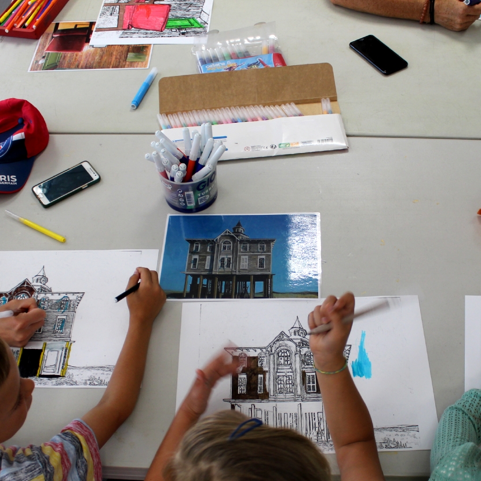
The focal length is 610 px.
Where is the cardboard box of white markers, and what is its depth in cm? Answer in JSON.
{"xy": [266, 96], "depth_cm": 125.7}
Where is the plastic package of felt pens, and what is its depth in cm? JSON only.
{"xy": [239, 49], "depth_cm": 133.6}
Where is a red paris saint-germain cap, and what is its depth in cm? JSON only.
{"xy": [5, 146], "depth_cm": 115.2}
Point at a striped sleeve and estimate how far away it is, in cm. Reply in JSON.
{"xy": [71, 466], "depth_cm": 84.5}
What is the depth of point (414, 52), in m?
1.34
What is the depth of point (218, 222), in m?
1.11
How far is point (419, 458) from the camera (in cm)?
88.6
